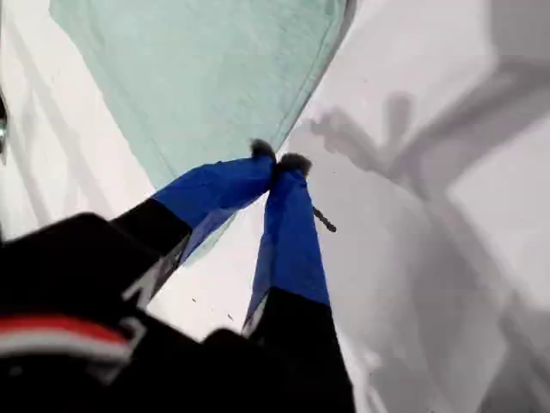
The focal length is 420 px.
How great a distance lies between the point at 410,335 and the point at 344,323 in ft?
0.107

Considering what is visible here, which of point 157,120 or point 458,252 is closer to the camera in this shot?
point 458,252

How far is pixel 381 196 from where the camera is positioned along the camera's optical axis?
17.0 cm

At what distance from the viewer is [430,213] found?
15.6 cm

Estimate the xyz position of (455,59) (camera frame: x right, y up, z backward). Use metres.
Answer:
(0.060, 0.049, -0.140)

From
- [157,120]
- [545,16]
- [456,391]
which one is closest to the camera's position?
[545,16]

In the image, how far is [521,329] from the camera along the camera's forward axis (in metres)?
0.142

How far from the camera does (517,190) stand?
0.444 ft

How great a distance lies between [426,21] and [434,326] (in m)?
0.111

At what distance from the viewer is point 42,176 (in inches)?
18.30

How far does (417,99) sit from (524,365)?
0.322 ft

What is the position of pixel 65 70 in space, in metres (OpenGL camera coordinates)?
(-0.180, 0.118, -0.371)

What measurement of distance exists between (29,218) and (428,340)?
510mm

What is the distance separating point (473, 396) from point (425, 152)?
0.303 ft

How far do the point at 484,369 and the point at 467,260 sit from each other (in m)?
0.041

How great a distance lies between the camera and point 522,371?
0.144 metres

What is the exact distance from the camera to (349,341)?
195 millimetres

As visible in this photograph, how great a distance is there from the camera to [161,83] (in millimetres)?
254

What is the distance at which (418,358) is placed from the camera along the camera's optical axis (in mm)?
171

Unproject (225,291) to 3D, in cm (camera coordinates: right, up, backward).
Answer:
(-2.9, -5.2, -26.0)

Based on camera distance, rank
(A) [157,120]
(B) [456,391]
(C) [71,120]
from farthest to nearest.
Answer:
(C) [71,120]
(A) [157,120]
(B) [456,391]

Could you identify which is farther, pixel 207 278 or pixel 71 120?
pixel 71 120

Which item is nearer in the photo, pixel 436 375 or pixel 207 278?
pixel 436 375
